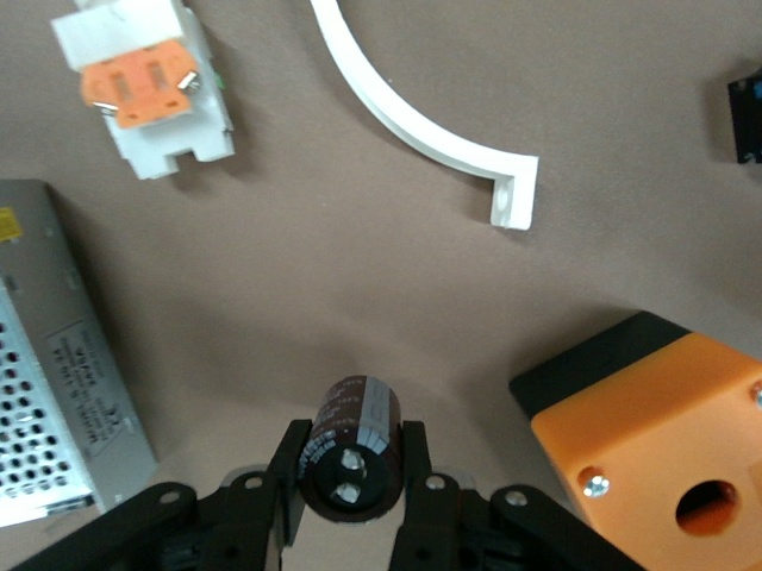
Looking at this photo, what's the depth of the curved white plastic clamp @ <514, 171> (inches)? Digits only.
Answer:
6.0
Any idea how wide the capacitor @ <350, 463> is (inches)? Digits only.
Answer:
1.1
What's the real length of the capacitor @ <350, 463>, longest dimension (inches)? Digits only.
Answer:
1.9
Distance between the capacitor @ <350, 463> and the curved white plastic clamp @ <514, 171> please
(Unit: inches) Digits only.
Answer:
4.2
